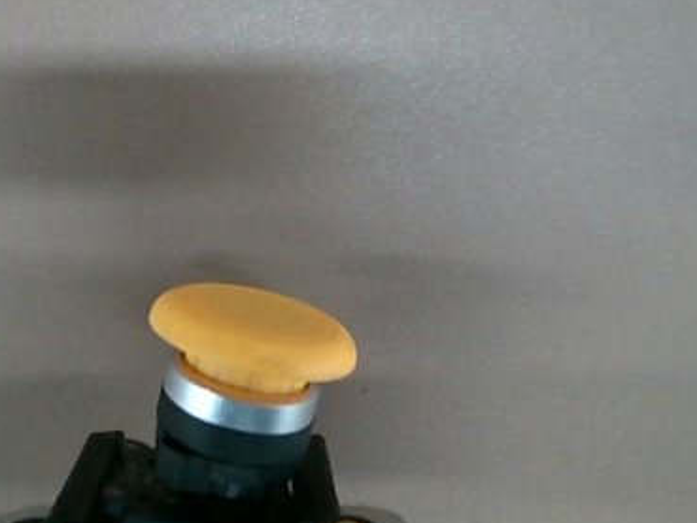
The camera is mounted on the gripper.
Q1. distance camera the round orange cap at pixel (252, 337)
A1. 13.9 cm.

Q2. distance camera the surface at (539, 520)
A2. 20.9 cm.

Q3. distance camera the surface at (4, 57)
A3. 16.5 cm.

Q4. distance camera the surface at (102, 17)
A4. 16.6 cm.

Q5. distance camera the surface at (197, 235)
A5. 18.0 cm.

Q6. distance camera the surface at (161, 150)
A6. 17.5 cm.

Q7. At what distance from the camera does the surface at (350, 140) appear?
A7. 17.9 cm.

